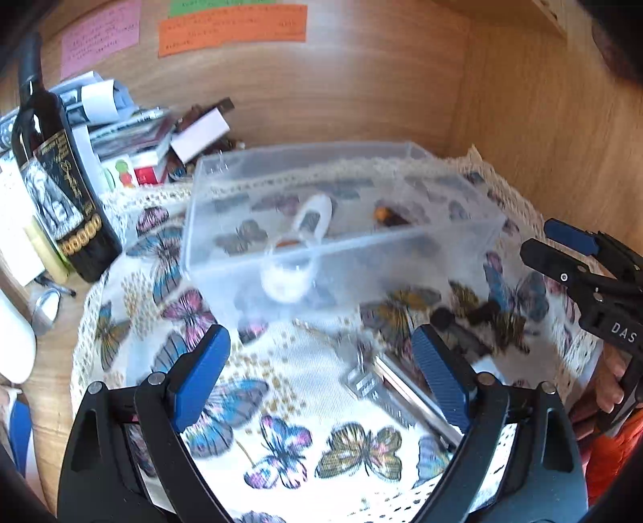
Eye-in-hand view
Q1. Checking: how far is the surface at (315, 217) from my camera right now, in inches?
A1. 9.3 in.

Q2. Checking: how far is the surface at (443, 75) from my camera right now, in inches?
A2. 12.8 in.

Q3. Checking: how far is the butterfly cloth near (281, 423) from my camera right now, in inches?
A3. 5.0 in.

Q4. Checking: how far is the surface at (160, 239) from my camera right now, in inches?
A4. 8.5 in.

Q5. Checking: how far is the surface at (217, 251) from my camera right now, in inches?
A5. 8.8 in.

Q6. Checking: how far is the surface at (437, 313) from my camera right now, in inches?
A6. 7.0 in.

